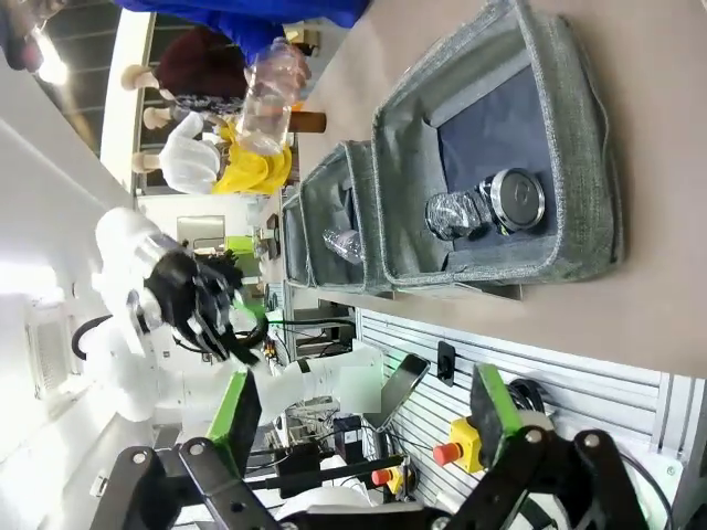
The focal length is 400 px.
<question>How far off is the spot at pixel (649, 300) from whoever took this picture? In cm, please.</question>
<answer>24.0</answer>
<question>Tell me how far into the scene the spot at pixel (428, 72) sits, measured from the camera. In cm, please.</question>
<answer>37.0</answer>
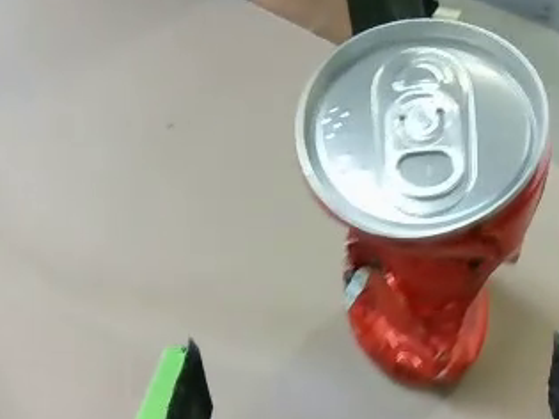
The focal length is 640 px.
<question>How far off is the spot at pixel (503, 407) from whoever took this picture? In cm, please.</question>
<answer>20.1</answer>
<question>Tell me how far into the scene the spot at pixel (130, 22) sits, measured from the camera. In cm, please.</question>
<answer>42.5</answer>
